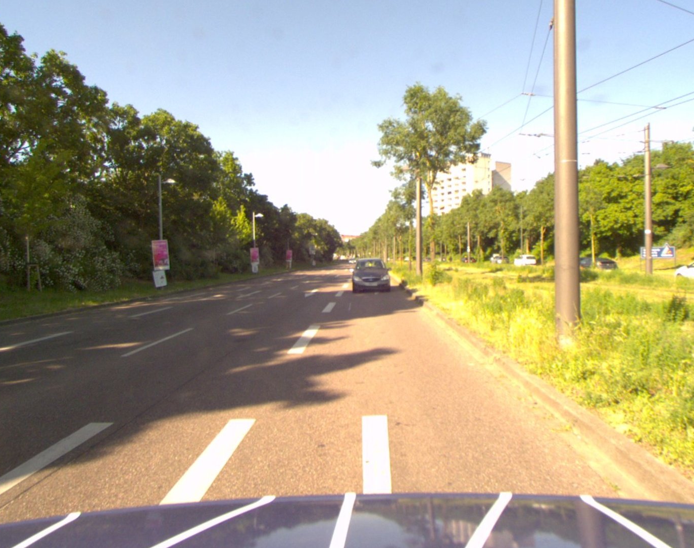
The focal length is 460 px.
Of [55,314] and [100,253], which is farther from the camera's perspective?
[100,253]

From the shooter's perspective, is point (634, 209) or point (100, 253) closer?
point (100, 253)

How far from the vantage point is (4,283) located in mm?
17723

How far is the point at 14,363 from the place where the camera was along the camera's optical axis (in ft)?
27.3

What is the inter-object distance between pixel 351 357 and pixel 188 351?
3.29 m

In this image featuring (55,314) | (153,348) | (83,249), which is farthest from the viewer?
(83,249)

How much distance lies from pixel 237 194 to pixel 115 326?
46764mm

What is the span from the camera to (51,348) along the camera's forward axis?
9733 millimetres

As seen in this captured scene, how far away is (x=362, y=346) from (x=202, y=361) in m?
2.94

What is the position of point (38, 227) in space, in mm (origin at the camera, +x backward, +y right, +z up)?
(-19018, -12713, 1946)

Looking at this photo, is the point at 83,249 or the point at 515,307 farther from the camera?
the point at 83,249

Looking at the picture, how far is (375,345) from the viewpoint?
28.9 ft

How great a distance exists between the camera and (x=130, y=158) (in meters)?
27.5

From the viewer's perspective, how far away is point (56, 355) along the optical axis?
8.97 m

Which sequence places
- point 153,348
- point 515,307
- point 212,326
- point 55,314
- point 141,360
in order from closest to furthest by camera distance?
1. point 141,360
2. point 153,348
3. point 515,307
4. point 212,326
5. point 55,314

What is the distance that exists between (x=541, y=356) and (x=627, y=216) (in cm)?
4700

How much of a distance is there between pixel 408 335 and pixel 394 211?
2882cm

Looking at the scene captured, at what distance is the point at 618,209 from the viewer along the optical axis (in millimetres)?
46609

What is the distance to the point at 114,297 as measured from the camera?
20637 mm

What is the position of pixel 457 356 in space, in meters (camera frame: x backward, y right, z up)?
(-7.67, 1.85, -1.36)

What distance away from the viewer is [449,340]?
908 cm

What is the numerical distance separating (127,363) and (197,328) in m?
3.81

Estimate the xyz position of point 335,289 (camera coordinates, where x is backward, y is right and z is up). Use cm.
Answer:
(-2522, -64, -80)
